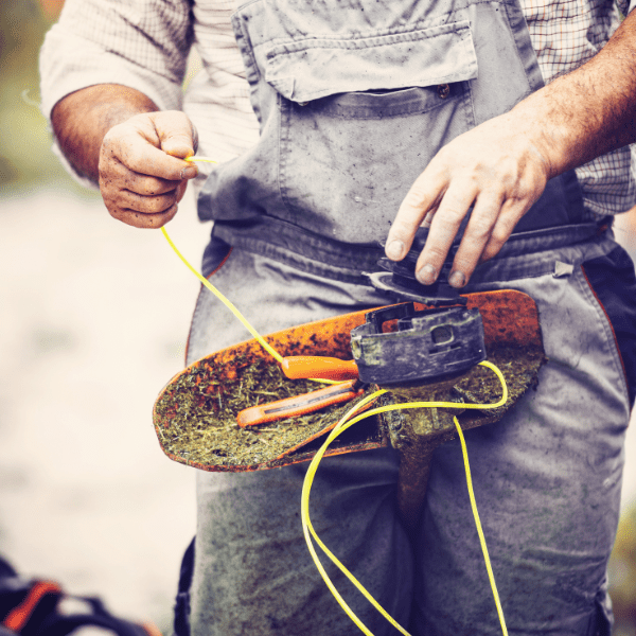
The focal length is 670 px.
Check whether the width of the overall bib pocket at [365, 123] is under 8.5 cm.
No.
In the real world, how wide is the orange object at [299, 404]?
Approx. 1.7 cm.
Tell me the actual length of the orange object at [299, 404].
Approx. 10.9 cm.
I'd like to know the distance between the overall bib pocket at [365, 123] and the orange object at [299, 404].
Approx. 25.2 cm.
